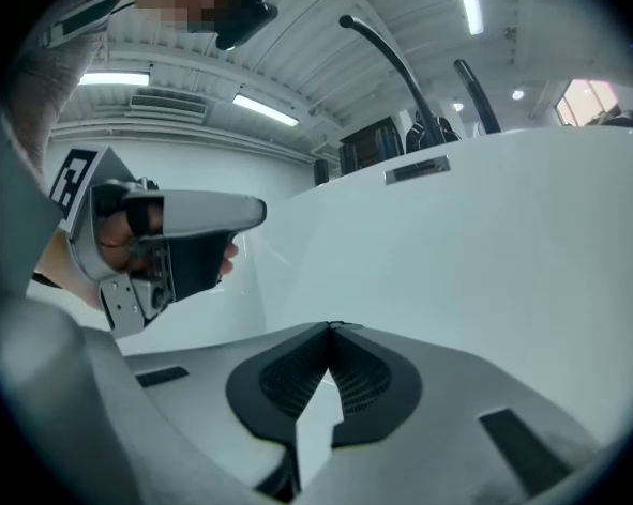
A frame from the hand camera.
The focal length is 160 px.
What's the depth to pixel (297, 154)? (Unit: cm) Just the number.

348.4

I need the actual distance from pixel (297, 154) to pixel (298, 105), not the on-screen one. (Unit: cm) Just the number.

141.4

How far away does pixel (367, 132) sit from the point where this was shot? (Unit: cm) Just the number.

292.7

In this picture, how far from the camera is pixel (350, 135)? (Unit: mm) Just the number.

3041

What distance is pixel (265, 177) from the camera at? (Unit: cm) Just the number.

337.2

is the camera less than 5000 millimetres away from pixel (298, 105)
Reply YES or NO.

YES

